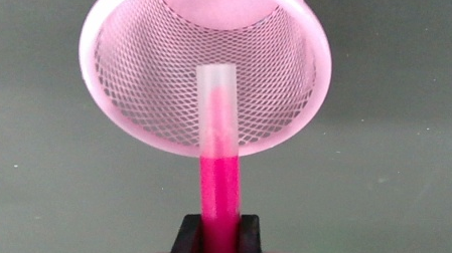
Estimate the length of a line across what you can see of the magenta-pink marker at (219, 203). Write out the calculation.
Real size ≈ 1.5 cm
Endpoints: (201, 204), (239, 203)
Size in pixels = √((239 − 201)² + (204 − 203)²) = 38 px
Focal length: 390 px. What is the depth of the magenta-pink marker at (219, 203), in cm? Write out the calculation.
Distance from the camera = focal length × real size ÷ size in pixels = 390 × 1.5 ÷ 38 = 15.4 cm
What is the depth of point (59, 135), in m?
0.311
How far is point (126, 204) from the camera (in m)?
0.381
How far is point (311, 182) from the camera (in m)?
0.351
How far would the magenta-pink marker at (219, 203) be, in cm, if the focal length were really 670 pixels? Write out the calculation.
Distance from the camera = focal length × real size ÷ size in pixels = 670 × 1.5 ÷ 38 = 26.4 cm
